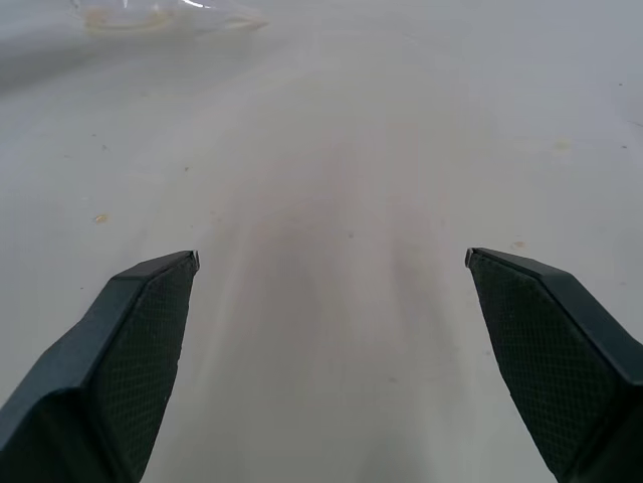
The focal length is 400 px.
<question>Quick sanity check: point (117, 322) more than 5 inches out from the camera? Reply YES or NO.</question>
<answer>NO</answer>
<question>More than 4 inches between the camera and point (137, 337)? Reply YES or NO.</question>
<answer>NO</answer>
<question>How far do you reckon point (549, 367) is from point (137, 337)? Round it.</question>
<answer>3 inches</answer>
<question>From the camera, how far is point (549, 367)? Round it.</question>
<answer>3 inches</answer>
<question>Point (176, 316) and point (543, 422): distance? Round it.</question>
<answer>3 inches</answer>
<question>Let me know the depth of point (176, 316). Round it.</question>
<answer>3 inches</answer>
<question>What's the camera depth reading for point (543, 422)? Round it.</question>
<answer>3 inches</answer>
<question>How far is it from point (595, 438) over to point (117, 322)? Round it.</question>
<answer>3 inches</answer>
